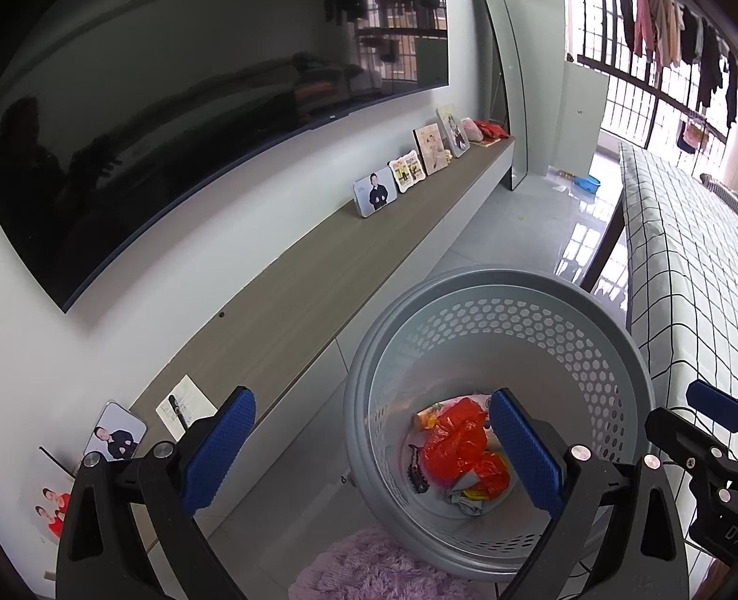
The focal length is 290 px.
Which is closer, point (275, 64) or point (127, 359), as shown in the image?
point (275, 64)

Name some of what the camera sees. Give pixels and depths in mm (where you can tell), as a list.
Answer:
- low wooden counter (324, 284): 723 mm
- dark television (181, 107): 349 mm
- purple shaggy rug (372, 575)

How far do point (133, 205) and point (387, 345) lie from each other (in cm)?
47.6

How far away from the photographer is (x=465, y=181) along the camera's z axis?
1032mm

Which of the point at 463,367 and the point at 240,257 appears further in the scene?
the point at 240,257

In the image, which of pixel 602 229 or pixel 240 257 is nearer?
pixel 240 257

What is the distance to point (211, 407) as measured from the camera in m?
0.53

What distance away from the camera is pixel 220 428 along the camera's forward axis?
0.08 metres

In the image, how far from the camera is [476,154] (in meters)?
1.21

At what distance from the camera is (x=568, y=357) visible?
0.858 ft

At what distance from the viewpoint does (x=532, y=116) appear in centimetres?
156.5

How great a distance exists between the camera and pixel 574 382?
0.846ft

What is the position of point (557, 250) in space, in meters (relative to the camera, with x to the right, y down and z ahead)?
(0.989, -0.269, 1.296)

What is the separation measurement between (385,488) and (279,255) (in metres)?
0.75

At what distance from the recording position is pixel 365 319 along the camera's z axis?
2.319ft

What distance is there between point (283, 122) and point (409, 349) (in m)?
0.56

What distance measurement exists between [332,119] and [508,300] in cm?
62.5

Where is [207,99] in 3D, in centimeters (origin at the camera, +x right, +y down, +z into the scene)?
(-29.4, -36.8, 38.0)
